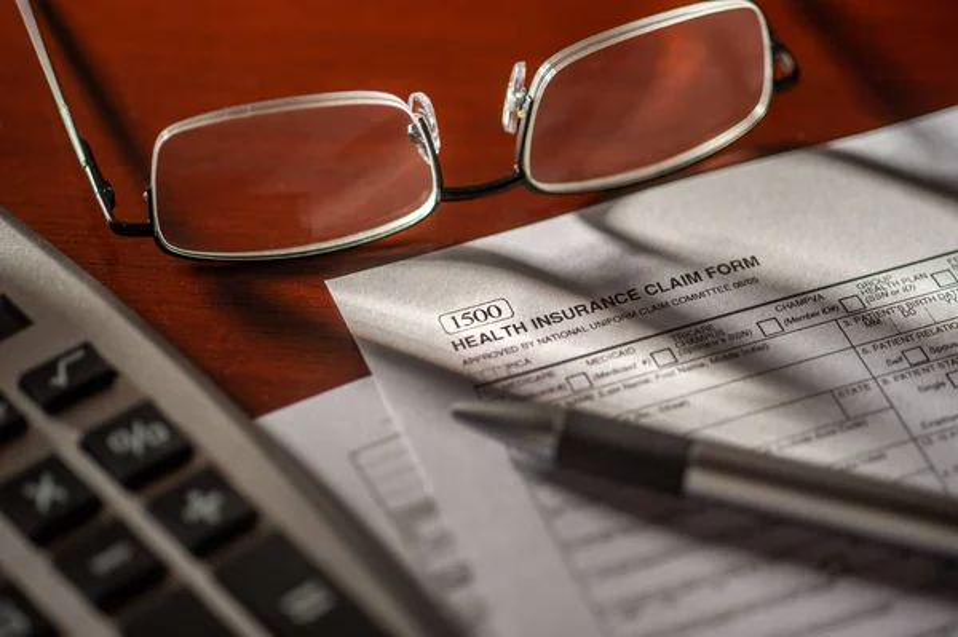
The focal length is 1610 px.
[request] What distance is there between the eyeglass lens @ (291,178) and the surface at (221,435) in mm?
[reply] 64 millimetres
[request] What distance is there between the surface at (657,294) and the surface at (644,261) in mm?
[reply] 7 millimetres
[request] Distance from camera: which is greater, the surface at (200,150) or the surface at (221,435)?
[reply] The surface at (200,150)
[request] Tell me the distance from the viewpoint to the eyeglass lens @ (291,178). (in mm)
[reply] 284 millimetres
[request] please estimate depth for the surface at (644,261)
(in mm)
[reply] 269 millimetres
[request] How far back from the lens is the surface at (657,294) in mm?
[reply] 264 millimetres
